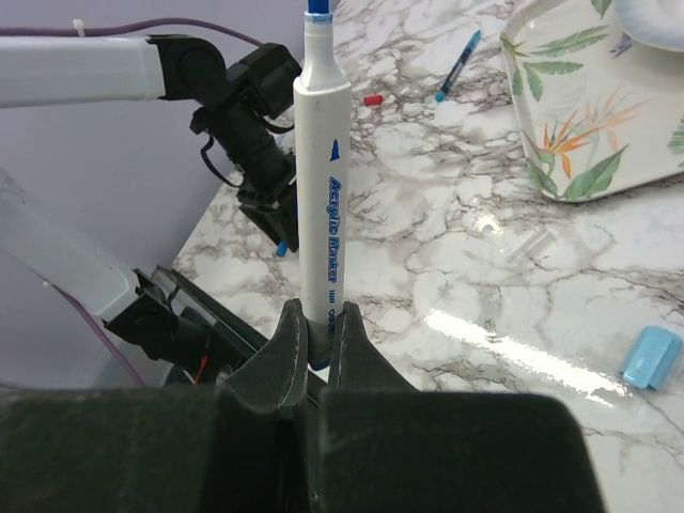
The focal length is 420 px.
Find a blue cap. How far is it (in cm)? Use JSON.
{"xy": [656, 347], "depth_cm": 27.6}
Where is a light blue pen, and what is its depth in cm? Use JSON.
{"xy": [473, 42], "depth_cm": 55.8}
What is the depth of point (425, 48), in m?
0.624
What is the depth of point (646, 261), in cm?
31.9
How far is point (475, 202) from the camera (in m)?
0.441
